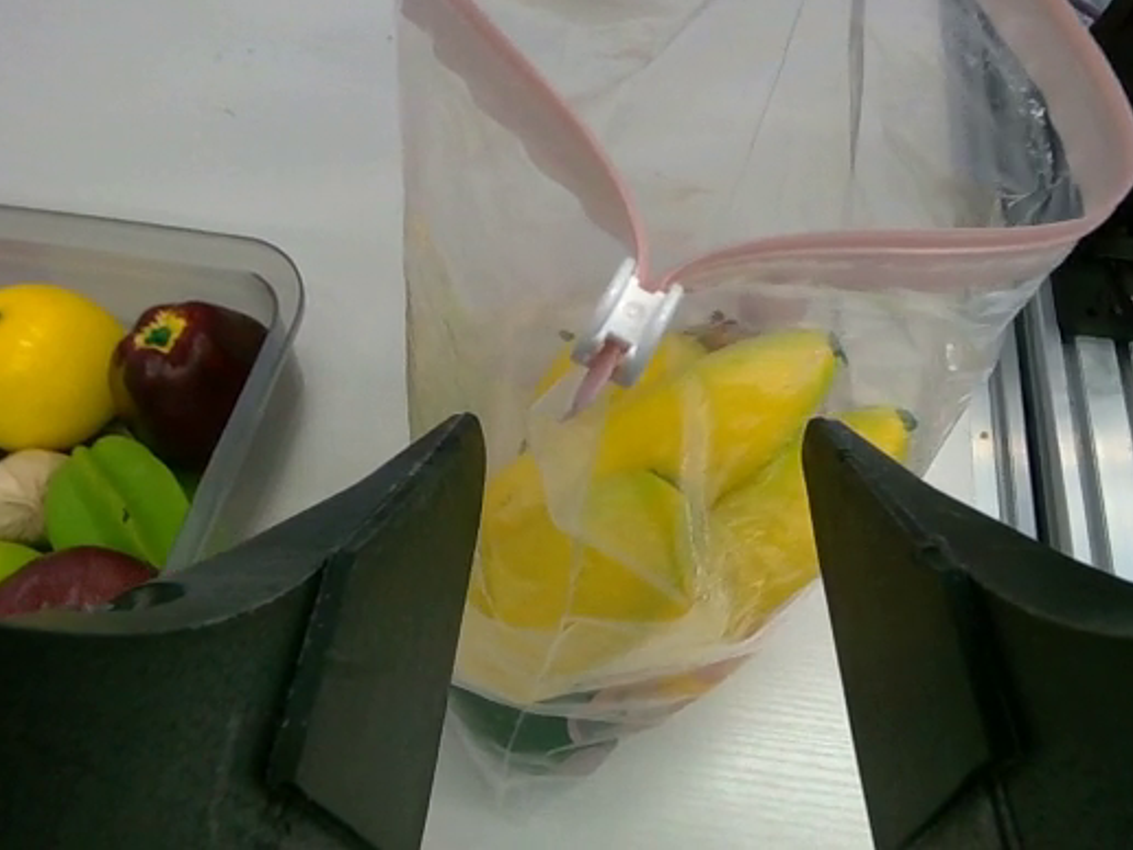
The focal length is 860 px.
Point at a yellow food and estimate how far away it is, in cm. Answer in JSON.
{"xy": [36, 345], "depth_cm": 39.3}
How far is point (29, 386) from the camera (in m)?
0.391
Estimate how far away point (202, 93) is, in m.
0.581
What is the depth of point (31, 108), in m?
0.574
